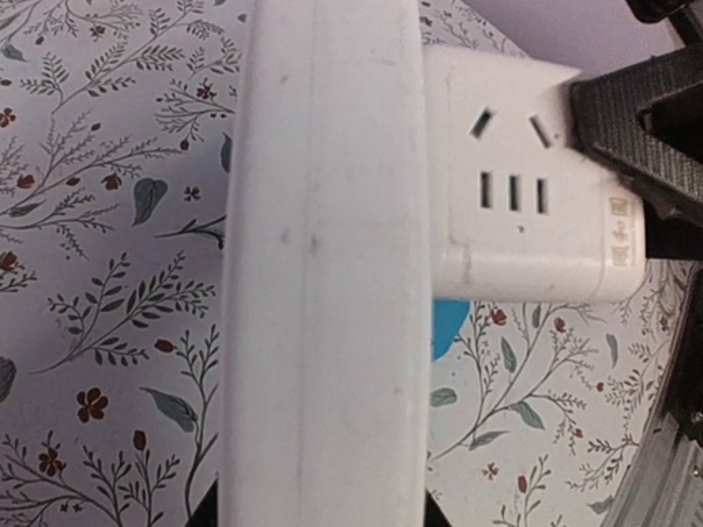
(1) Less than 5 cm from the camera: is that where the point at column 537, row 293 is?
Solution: No
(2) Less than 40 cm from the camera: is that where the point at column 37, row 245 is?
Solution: Yes
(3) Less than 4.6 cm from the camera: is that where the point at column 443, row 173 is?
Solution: No
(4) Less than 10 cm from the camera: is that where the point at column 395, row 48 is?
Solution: Yes
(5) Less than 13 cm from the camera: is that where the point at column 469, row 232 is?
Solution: Yes
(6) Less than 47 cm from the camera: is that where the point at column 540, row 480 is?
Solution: Yes
